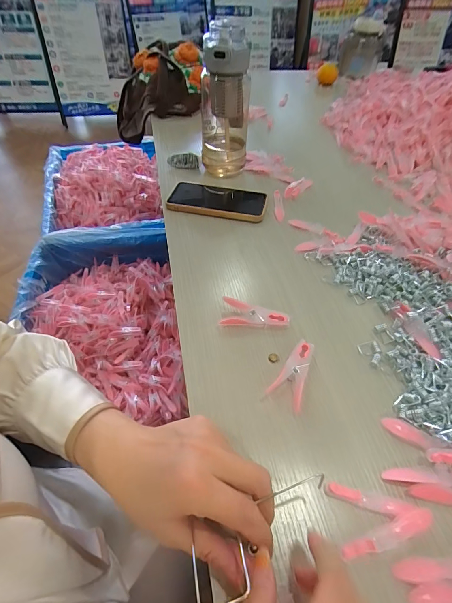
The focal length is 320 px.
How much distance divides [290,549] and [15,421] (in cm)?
25.2

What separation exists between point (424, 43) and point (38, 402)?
9.654 ft

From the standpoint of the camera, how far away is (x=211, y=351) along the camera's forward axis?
0.347m

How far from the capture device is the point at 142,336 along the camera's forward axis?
823mm

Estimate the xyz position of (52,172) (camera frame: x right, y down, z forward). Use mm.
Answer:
(-679, -502, 1241)

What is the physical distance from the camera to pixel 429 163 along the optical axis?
61.8 centimetres

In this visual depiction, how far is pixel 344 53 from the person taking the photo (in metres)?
0.997

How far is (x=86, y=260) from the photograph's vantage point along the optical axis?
102.5 cm

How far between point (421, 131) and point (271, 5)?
195.6 cm

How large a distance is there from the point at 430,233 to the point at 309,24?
2245 millimetres

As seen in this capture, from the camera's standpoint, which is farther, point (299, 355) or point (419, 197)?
point (419, 197)

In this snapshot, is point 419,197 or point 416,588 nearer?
point 416,588

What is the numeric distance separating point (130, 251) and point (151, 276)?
15.9cm

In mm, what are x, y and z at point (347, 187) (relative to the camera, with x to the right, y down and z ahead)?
(225, -210, 588)

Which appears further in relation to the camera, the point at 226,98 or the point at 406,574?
the point at 226,98

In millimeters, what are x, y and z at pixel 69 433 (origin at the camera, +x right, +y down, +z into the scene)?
(-125, 105, 254)

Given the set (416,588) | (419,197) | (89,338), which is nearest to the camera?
(416,588)

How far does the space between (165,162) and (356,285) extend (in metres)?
0.416

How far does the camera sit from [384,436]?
28.7 cm

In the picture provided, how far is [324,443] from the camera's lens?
0.283 meters

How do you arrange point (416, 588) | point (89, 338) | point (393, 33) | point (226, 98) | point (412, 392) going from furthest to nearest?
point (393, 33) > point (89, 338) > point (226, 98) > point (412, 392) > point (416, 588)

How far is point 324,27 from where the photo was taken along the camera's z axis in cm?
198.5

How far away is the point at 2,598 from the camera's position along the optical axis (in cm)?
16.6
